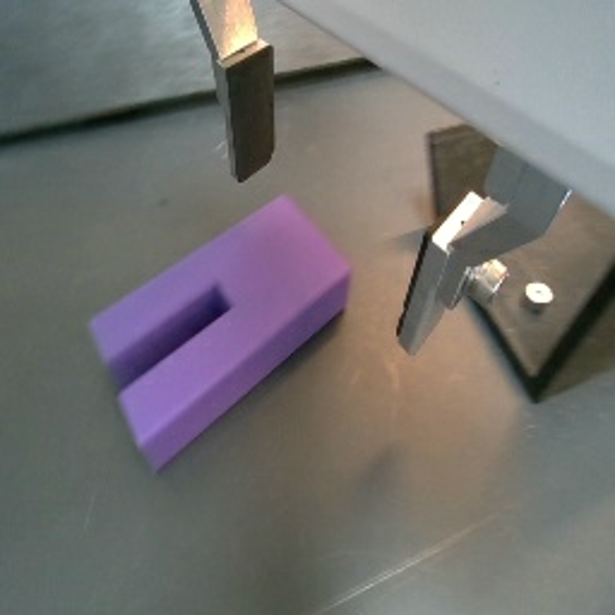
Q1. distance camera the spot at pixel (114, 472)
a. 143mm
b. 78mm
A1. a

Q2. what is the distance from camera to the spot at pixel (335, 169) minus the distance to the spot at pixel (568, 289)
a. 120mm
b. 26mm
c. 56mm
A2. c

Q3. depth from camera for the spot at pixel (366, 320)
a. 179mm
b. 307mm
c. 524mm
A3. a

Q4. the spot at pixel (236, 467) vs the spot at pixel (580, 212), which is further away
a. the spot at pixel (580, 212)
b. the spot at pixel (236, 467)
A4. a

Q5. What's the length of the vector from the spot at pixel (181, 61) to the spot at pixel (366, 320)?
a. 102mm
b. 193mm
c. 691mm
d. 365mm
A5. b

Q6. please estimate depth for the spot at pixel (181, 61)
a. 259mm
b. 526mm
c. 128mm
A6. a

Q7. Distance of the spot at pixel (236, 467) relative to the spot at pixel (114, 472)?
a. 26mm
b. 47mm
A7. b

